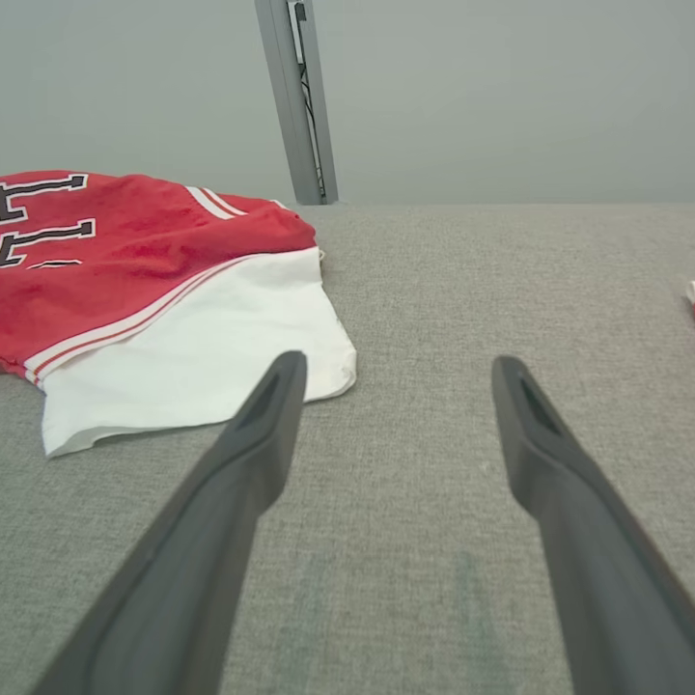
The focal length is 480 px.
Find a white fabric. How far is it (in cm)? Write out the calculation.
Position in the image: (172, 377)
Endpoints: (41, 382), (336, 316)
Span in the image = √((336 - 41)² + (382 - 316)²) = 302 px
Physical span ≈ 13.5 cm
Depth = focal length · physical span / span in the image = 480 · 13.5 / 302 = 21.5 cm
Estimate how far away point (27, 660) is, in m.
0.134
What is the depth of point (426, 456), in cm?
18.0
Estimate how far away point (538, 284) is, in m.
0.267
